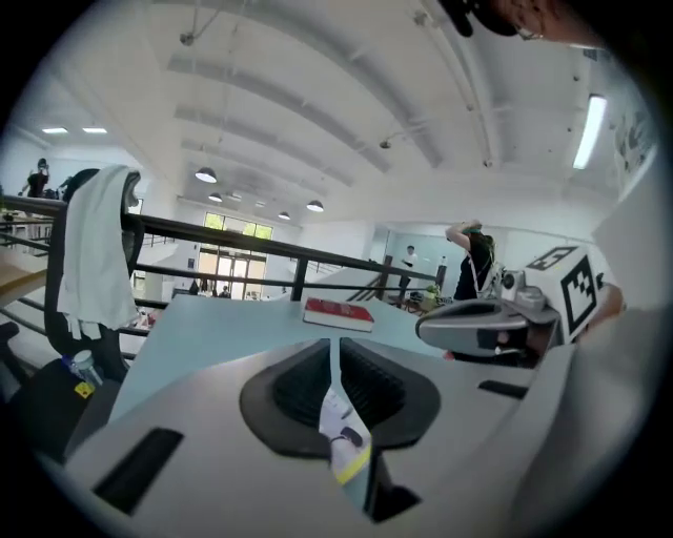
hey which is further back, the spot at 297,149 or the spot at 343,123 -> The spot at 297,149.
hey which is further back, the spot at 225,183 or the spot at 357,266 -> The spot at 225,183.
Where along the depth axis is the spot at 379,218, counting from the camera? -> 4.25 m.
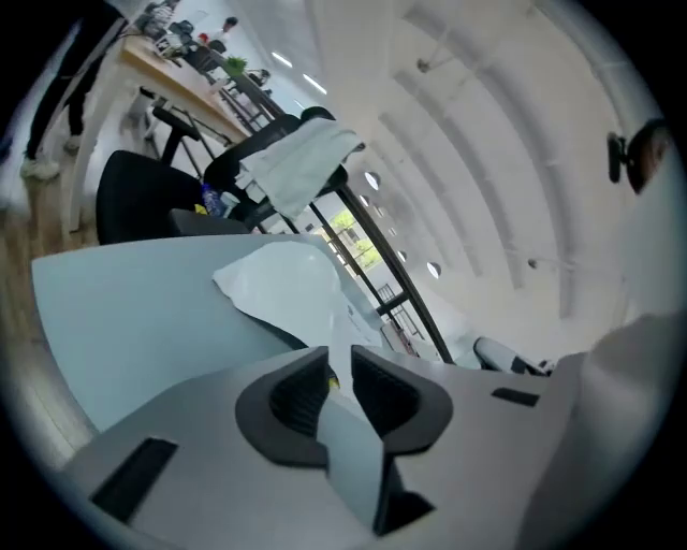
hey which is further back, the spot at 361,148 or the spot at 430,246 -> The spot at 430,246.
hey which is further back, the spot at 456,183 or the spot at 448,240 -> The spot at 448,240.
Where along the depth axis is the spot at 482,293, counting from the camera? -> 3.81 m.
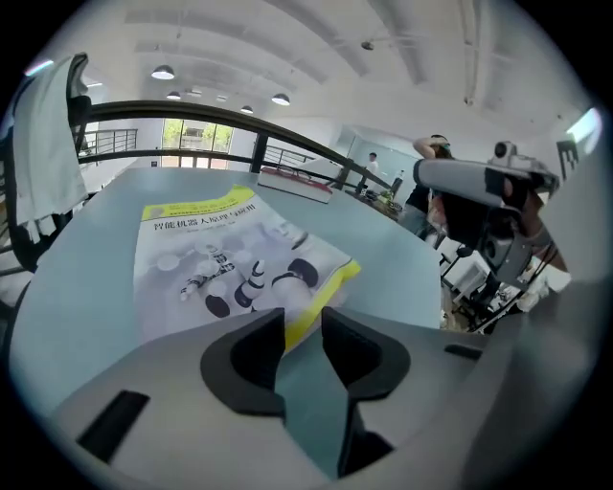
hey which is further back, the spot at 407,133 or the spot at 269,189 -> The spot at 407,133.
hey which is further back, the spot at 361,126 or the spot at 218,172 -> The spot at 361,126.
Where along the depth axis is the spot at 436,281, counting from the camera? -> 0.33 m.
